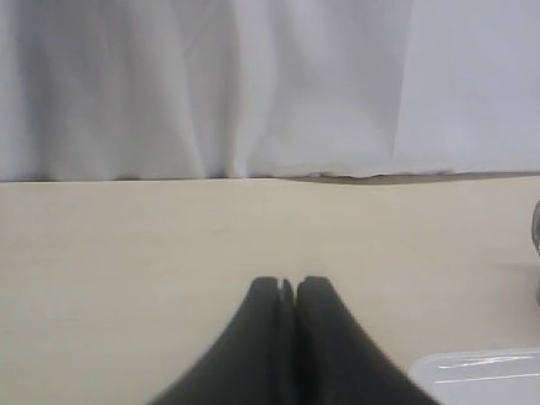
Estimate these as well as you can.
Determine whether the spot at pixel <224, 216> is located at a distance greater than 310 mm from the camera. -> Yep
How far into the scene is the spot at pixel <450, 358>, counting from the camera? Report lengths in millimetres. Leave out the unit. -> 421
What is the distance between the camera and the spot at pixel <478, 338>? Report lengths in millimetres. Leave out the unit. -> 450
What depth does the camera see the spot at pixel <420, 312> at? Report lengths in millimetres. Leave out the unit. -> 478
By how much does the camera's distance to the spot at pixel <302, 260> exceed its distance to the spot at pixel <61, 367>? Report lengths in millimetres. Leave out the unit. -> 121
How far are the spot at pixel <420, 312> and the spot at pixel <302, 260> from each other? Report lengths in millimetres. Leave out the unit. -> 118
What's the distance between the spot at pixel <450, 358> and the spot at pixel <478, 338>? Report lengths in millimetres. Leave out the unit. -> 42
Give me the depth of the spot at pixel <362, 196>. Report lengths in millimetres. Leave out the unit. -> 667
